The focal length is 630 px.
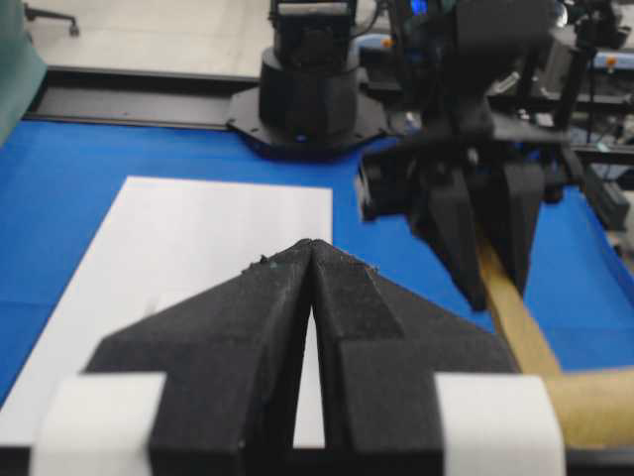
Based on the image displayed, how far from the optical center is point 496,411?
0.070 m

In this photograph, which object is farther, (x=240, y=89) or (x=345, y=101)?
(x=240, y=89)

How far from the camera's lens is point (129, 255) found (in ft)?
1.869

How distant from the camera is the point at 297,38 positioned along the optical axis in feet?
2.289

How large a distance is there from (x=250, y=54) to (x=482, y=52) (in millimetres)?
3480

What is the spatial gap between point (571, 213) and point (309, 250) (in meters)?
0.589

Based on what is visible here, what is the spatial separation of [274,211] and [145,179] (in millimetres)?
152

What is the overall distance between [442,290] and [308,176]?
0.737 feet

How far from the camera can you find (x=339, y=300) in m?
0.112

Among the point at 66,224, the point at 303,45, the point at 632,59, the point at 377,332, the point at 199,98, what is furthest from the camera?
the point at 632,59

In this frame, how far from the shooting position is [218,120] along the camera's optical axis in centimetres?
81.6

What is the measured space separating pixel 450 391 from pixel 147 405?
0.115ft

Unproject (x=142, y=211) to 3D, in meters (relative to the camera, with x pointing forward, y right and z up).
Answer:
(0.630, -0.165, 0.023)

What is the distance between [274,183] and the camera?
68.9 centimetres

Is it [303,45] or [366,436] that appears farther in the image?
[303,45]

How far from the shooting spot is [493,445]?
0.222 ft

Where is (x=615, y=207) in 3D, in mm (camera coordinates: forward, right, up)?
(1881, 926, 80)

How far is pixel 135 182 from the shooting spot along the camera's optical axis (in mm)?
674

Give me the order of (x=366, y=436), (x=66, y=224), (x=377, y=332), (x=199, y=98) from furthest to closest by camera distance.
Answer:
(x=199, y=98) → (x=66, y=224) → (x=377, y=332) → (x=366, y=436)

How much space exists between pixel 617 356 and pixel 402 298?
454 mm

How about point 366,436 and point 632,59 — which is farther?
point 632,59

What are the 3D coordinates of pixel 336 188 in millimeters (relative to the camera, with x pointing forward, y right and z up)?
(689, 32, 50)

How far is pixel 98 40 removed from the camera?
145.38 inches
